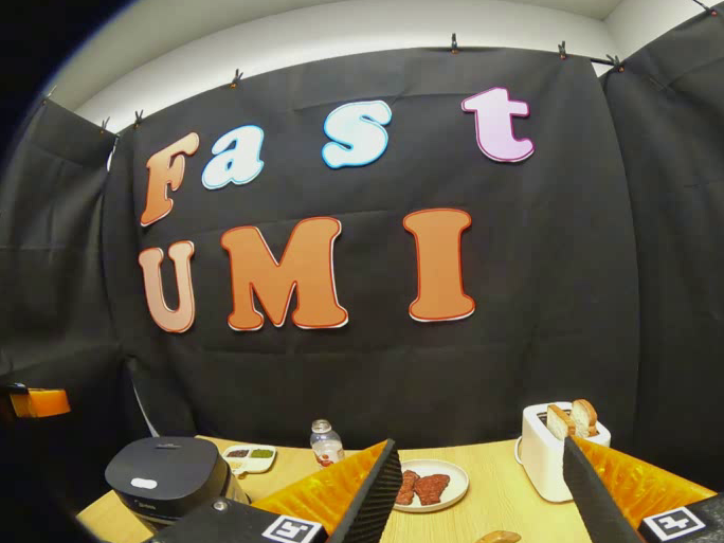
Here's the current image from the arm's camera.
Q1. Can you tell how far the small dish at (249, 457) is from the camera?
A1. 79cm

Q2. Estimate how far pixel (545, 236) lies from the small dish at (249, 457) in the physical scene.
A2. 106cm

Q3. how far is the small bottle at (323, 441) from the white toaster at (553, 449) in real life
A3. 44cm

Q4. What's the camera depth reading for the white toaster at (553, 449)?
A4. 41cm

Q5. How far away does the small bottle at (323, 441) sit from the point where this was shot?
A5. 61cm

